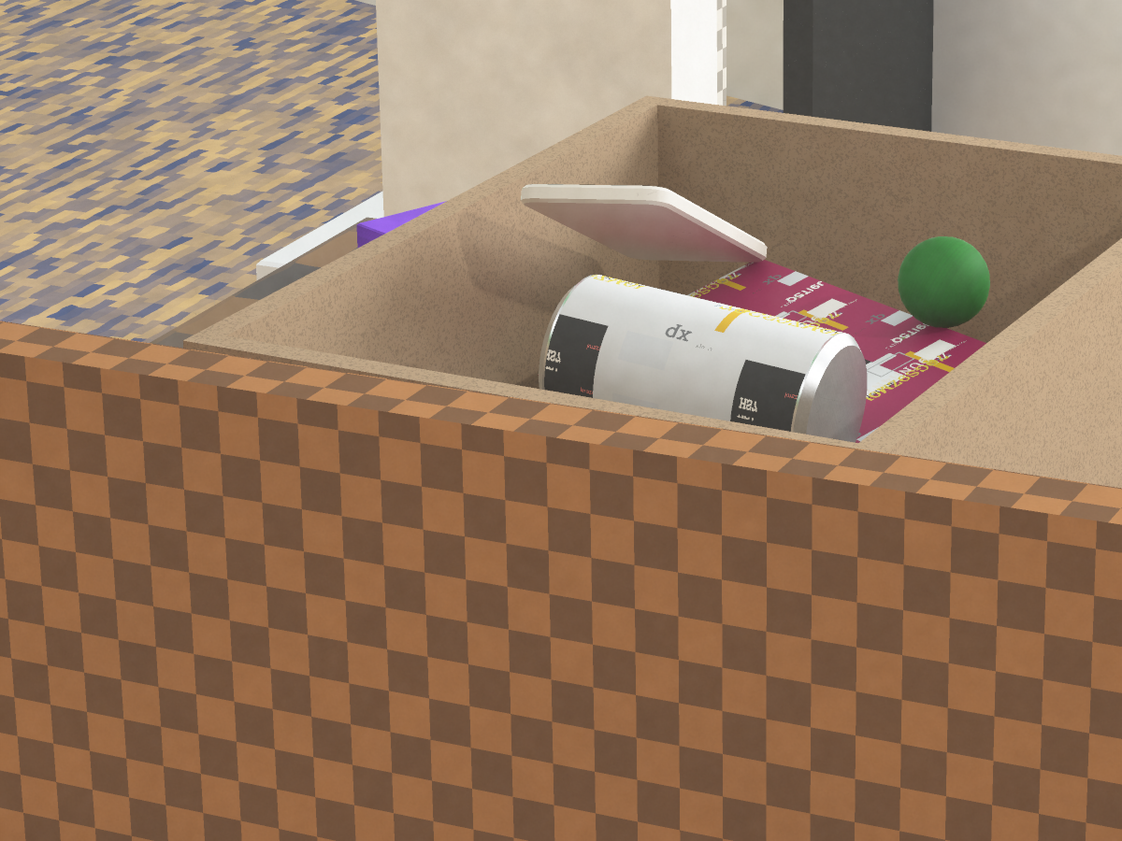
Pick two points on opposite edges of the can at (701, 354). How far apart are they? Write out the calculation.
True size ≈ 13.2 cm
Opposite edges: (546, 328), (866, 382)
Size in the image = √((866 - 546)² + (382 - 328)²) = 325 px
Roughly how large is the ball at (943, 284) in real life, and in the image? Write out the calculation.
True size ≈ 3.9 cm
Opposite edges: (943, 236), (943, 327)
Size in the image = 327 - 236 = 91 px
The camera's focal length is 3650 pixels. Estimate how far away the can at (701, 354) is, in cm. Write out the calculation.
Distance = focal length · true size / size in the image = 3650 · 13.2 / 325 = 148.2 cm
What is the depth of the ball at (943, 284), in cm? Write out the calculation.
Distance = focal length · true size / size in the image = 3650 · 3.9 / 91 = 156.4 cm
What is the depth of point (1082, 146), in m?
4.94
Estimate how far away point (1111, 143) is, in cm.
490.1
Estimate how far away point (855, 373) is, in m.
1.48
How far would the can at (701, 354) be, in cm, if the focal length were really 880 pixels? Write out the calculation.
Distance = focal length · true size / size in the image = 880 · 13.2 / 325 = 35.7 cm
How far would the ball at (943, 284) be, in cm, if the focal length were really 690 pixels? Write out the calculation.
Distance = focal length · true size / size in the image = 690 · 3.9 / 91 = 29.6 cm
